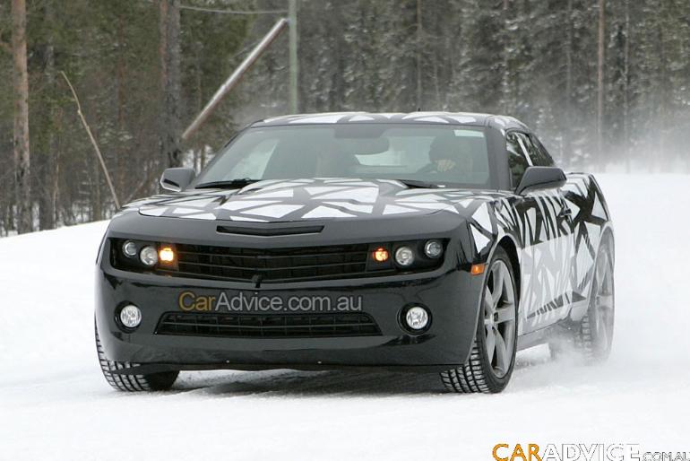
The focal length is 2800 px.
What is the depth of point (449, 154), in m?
15.336
